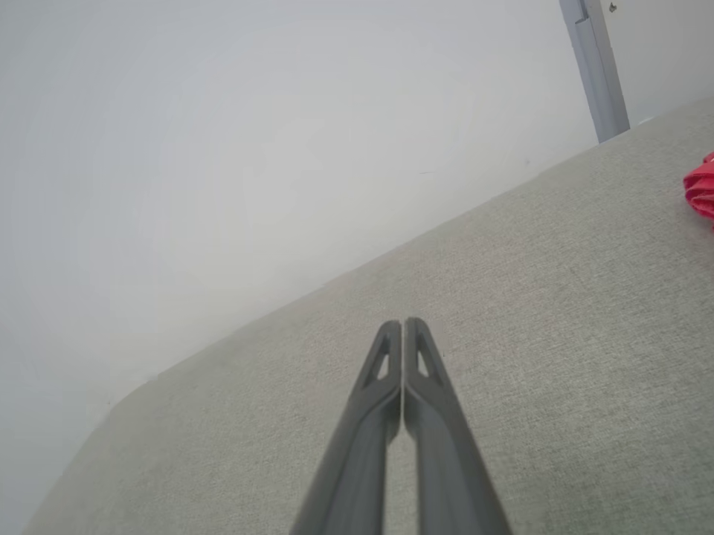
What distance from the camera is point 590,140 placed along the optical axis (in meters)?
0.553

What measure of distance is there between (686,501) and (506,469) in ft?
0.257

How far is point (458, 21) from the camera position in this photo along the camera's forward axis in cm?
49.2

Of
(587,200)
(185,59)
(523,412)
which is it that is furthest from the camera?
(185,59)

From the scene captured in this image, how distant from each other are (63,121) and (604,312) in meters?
0.741

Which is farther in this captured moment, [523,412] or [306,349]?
[306,349]

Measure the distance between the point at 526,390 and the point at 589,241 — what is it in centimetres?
13.7

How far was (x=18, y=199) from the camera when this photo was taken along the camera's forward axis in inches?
24.55

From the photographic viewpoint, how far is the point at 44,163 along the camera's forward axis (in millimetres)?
606

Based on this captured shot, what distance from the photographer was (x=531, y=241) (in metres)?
0.310

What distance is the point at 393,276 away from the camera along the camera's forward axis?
402 millimetres

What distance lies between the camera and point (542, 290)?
0.846 ft

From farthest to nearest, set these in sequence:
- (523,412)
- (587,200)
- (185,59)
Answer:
(185,59) → (587,200) → (523,412)

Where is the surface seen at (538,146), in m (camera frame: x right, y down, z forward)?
(0.295, -0.200, 0.568)

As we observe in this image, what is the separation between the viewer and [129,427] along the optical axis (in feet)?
1.767

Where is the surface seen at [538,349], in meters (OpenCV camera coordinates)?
(0.116, 0.053, 0.224)

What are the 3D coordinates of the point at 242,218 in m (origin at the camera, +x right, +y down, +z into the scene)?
(-0.196, -0.085, 0.655)

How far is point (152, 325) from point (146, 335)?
0.024 metres

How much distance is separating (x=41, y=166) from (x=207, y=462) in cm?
56.2

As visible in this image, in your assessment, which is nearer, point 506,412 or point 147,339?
point 506,412

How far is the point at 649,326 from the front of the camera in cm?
19.2

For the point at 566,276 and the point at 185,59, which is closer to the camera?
the point at 566,276

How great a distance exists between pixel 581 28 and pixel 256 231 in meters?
0.601
